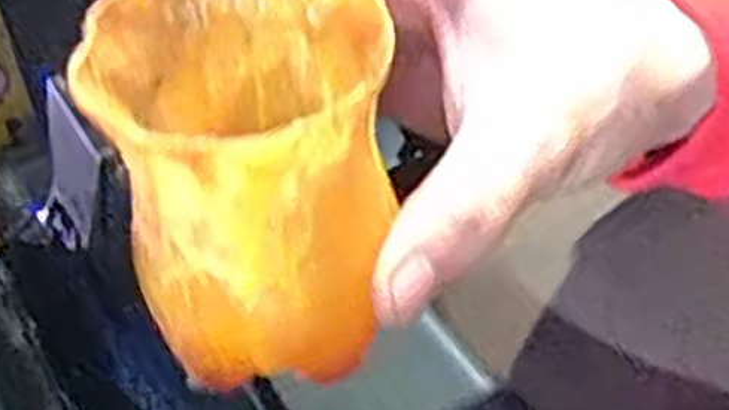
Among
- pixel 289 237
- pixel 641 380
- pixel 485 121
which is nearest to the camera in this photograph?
pixel 289 237

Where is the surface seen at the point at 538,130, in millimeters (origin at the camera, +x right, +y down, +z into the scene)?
(39, -17, 244)

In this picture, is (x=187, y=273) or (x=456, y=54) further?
(x=456, y=54)

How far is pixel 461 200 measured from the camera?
232 mm

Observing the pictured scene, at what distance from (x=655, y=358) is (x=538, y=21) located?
0.142 m

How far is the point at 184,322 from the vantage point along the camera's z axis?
228 millimetres

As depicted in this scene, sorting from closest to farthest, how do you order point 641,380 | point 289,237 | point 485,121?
point 289,237 → point 485,121 → point 641,380

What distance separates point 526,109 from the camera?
0.810ft

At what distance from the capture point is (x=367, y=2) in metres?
0.215

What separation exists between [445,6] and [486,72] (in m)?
0.019

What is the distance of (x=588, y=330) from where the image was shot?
1.156 ft

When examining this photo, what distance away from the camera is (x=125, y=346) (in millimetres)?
385

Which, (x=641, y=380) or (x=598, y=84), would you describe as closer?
(x=598, y=84)

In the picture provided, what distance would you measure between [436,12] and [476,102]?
24mm

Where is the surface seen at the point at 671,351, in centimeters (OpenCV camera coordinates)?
(10.1, 4.8, 35.1)

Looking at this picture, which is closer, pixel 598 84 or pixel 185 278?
pixel 185 278

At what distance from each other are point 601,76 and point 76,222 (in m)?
0.223

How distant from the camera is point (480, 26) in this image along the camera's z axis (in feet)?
0.830

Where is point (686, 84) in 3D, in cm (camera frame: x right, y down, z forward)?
(8.4, -3.1, 27.8)

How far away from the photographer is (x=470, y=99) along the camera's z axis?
0.251m

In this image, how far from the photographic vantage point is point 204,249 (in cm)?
20.9
